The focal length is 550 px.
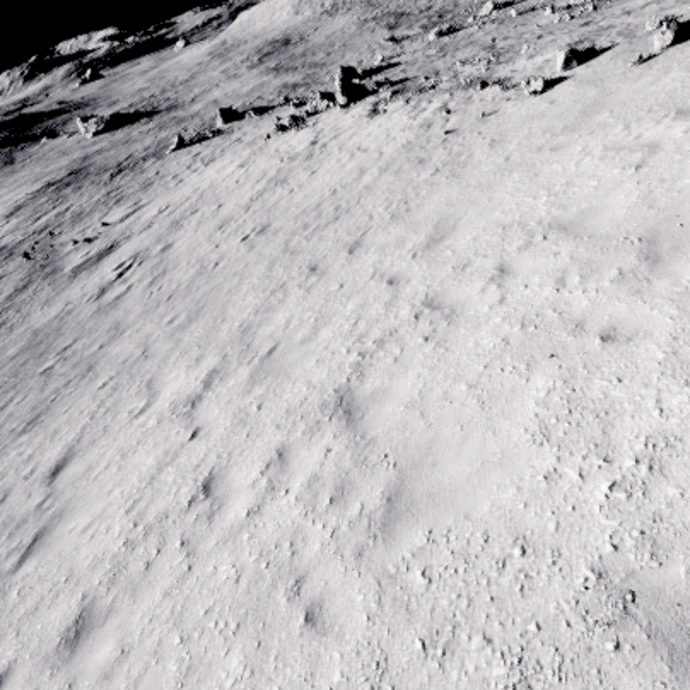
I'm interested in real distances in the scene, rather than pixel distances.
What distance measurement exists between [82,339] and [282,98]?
3561cm

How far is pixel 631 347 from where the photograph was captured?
580cm

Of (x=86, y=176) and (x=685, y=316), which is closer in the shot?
(x=685, y=316)

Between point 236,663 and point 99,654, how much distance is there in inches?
75.8

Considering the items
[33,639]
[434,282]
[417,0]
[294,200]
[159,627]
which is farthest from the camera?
[417,0]

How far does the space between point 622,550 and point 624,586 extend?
0.28 meters

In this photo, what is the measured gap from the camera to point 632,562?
167 inches

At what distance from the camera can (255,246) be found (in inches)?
580

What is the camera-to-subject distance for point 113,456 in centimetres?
913

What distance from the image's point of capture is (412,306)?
8.59 metres

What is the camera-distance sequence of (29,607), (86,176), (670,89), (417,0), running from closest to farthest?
1. (29,607)
2. (670,89)
3. (86,176)
4. (417,0)

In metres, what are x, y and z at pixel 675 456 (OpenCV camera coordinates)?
(2.68, 0.90, 4.68)

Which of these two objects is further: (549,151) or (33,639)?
(549,151)

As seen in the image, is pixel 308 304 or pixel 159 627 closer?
pixel 159 627

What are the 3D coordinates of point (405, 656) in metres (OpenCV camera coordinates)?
(0.47, 2.50, 4.50)

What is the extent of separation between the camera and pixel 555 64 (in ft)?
52.4

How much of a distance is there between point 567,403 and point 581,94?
378 inches

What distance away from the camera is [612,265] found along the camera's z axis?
22.8 ft

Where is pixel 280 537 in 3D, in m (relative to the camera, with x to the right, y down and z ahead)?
(-0.73, 2.12, 6.09)

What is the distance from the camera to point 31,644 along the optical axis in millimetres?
6493

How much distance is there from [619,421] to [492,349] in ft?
6.35

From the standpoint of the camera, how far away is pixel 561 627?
417 centimetres

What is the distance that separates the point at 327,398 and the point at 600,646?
4.49 m
